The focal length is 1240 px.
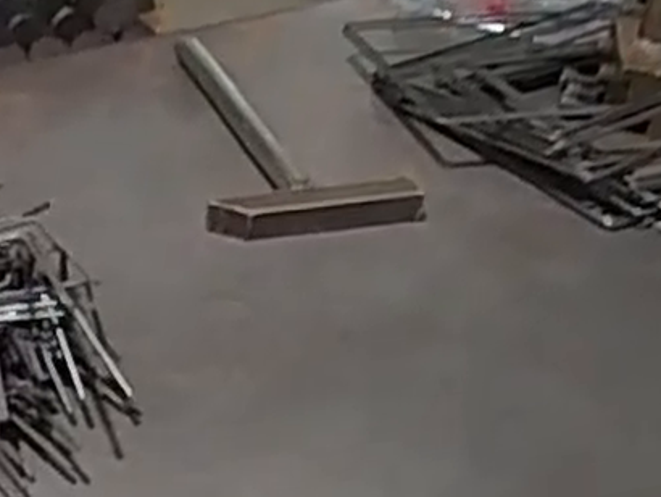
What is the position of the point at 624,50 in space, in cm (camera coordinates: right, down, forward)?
(19.6, -13.2, 82.8)

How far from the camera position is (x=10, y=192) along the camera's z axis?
0.731 meters

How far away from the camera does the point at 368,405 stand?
0.587m

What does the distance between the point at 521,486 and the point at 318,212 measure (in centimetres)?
21.0

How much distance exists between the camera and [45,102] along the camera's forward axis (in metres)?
0.842

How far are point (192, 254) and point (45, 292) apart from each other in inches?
5.22

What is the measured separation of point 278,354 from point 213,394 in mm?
43

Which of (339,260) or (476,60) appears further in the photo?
(476,60)

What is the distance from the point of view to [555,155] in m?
0.751

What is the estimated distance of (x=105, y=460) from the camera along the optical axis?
1.806ft

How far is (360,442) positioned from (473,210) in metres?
0.224

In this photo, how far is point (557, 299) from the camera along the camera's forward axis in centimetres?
67.5

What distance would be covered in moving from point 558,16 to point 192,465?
552mm

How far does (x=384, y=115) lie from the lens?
83.9 cm

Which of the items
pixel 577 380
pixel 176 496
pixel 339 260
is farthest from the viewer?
pixel 339 260

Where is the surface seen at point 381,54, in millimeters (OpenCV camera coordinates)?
(37, -142, 904)

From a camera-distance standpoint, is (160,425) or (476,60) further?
(476,60)

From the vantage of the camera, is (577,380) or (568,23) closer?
(577,380)

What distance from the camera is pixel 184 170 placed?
72.9cm

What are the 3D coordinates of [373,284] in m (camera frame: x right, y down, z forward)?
(0.023, 0.019, 0.672)

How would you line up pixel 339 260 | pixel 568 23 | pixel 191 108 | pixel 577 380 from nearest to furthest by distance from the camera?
pixel 577 380 < pixel 339 260 < pixel 191 108 < pixel 568 23

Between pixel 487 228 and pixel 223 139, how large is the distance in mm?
169

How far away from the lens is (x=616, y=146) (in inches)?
30.66
